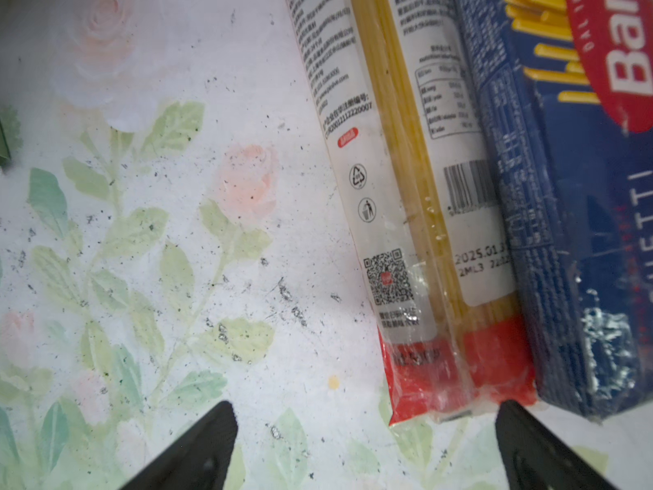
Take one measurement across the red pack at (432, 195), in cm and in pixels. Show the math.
Real size ≈ 6.9 cm
Edges: (346, 217), (492, 180)
Size in the image = √((492 - 346)² + (217 - 180)²) = 151 px
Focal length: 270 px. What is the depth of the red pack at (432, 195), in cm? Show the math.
Depth = focal length · real size / size in the image = 270 · 6.9 / 151 = 12.3 cm
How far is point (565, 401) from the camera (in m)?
0.110
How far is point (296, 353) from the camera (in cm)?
17.2
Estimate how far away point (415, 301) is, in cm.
12.4
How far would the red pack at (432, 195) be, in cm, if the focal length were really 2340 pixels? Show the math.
Depth = focal length · real size / size in the image = 2340 · 6.9 / 151 = 106.9 cm
